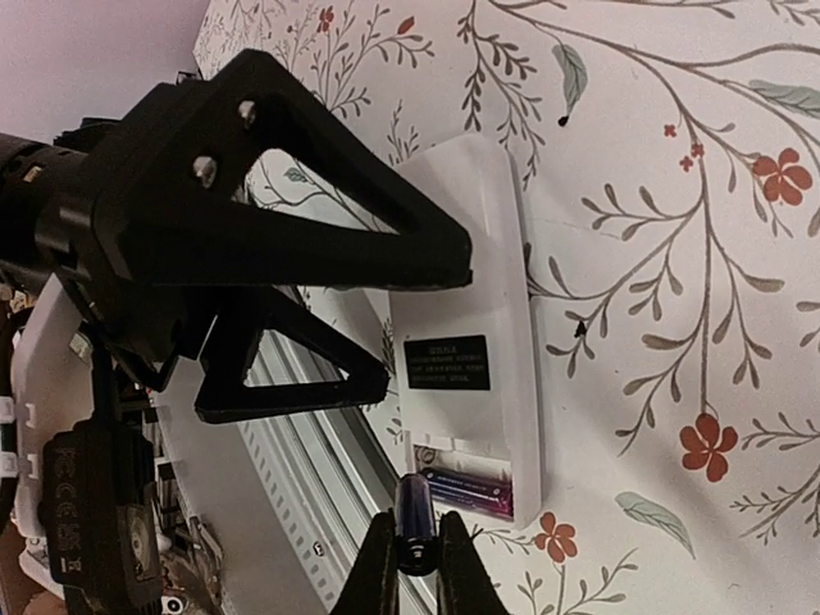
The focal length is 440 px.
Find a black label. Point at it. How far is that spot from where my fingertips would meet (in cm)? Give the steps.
Where the fingertips would meet: pixel (417, 528), depth ≈ 9.3 cm
Black label: pixel (454, 364), depth ≈ 13.9 cm
Forward = object depth - fingertip depth = 13.9 - 9.3 = 4.6 cm
Right of the fingertips ≈ 1.2 cm
Down from the fingertips ≈ -3.3 cm
Total distance = sqrt(forward^2 + right^2 + down^2) = sqrt(4.6^2 + 1.2^2 + (-3.3)^2) = 5.8 cm
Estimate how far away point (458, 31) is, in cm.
15.1
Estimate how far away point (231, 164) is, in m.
0.092
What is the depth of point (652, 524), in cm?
10.6
